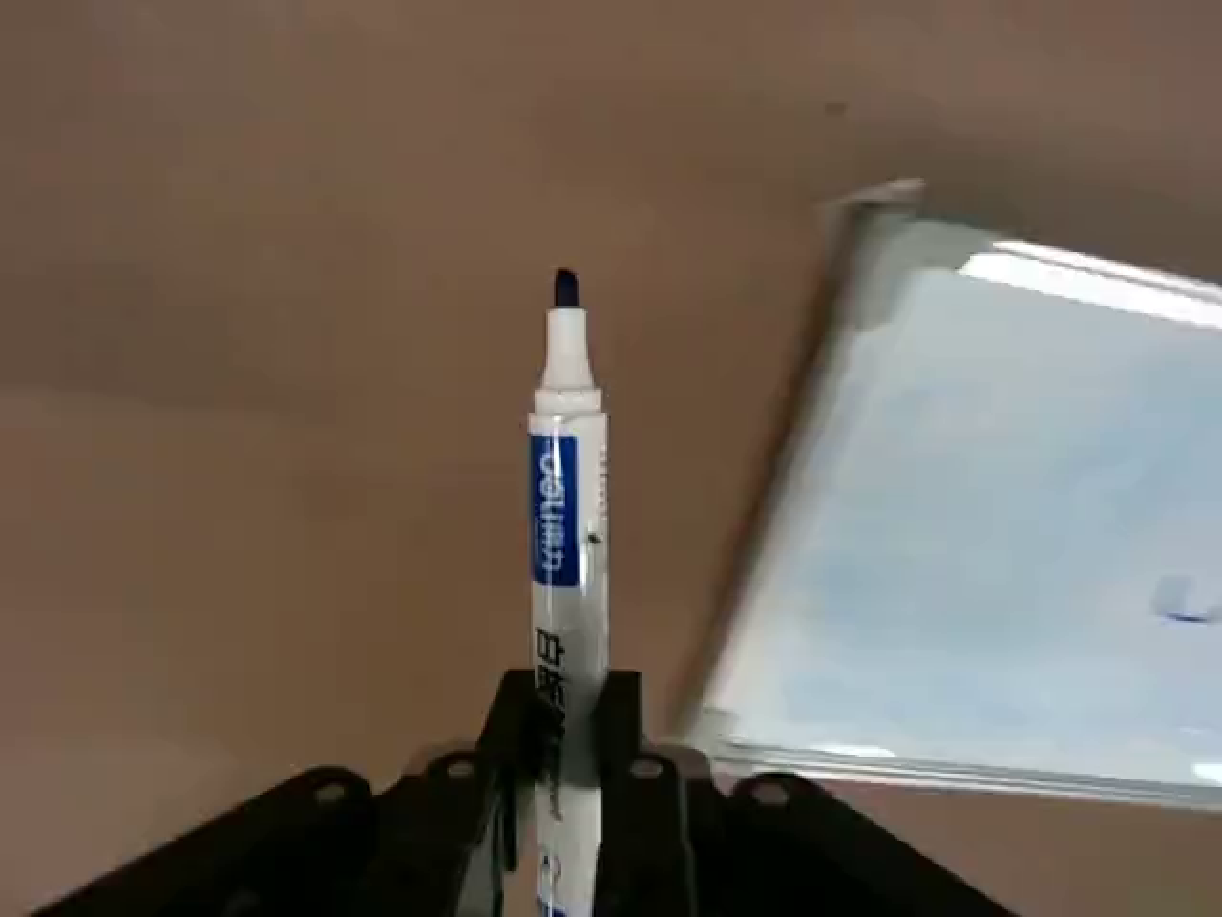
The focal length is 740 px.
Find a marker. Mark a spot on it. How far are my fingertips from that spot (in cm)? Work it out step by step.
Where the fingertips would meet: pixel (575, 709), depth ≈ 15.6 cm
Marker: pixel (566, 419), depth ≈ 12.5 cm
Ahead = object depth − fingertip depth = 12.5 − 15.6 = -3.1 cm
Right of the fingertips ≈ 0.0 cm
Down from the fingertips ≈ -5.9 cm
Straight-line distance = √(ahead² + right² + down²) = √((-3.1)² + 0.0² + (-5.9)²) = 6.7 cm
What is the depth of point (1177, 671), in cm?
40.2
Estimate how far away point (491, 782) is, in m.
0.107
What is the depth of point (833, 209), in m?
0.276
